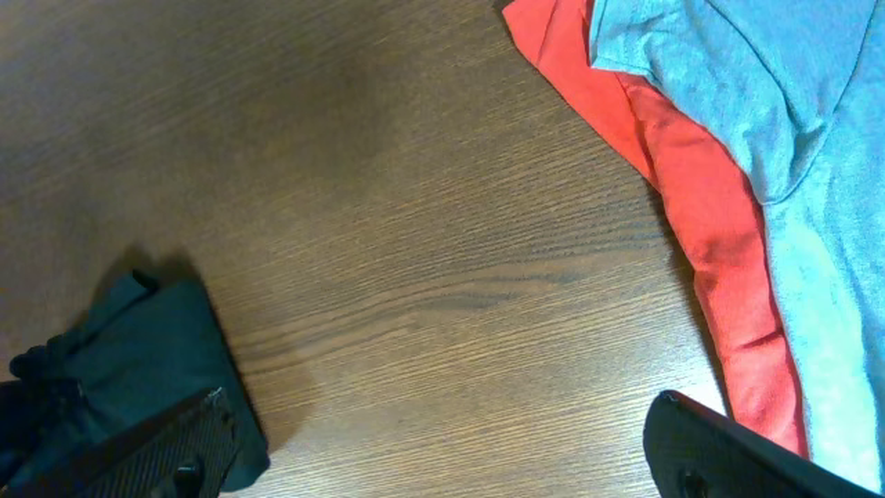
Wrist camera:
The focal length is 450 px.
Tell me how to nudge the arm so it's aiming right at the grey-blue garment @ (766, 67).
Right 15.2 centimetres, up 6.2 centimetres

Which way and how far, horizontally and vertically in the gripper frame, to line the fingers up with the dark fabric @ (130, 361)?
Left 21.6 centimetres, down 13.0 centimetres

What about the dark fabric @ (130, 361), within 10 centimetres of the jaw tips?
No

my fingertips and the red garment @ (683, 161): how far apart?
Around 19.5 centimetres

